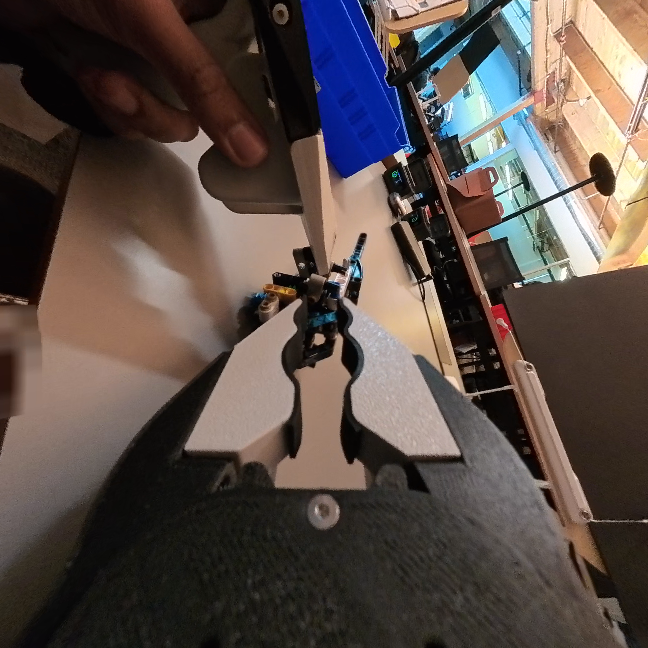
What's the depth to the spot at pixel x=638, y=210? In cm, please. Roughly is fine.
The spot at pixel x=638, y=210 is at a depth of 369 cm.
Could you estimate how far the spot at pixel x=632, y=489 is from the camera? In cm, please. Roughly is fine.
Relative to the camera, the spot at pixel x=632, y=489 sits at a depth of 35 cm.
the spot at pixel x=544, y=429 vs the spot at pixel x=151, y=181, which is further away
From the camera's viewpoint, the farther of the spot at pixel x=544, y=429 and the spot at pixel x=151, y=181 is the spot at pixel x=544, y=429.
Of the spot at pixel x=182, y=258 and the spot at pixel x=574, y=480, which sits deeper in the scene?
Given the spot at pixel x=182, y=258 and the spot at pixel x=574, y=480, the farther one from the lens is the spot at pixel x=574, y=480.
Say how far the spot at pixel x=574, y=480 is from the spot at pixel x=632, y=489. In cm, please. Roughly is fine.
From the spot at pixel x=574, y=480 to the spot at pixel x=632, y=489 it is 7 cm.
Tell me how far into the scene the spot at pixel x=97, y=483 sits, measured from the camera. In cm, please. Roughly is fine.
In this image, the depth of the spot at pixel x=97, y=483 is roughly 10 cm.
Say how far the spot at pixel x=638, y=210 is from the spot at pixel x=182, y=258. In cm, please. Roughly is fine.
The direct distance between the spot at pixel x=638, y=210 and the spot at pixel x=182, y=258 works out to 581 cm.
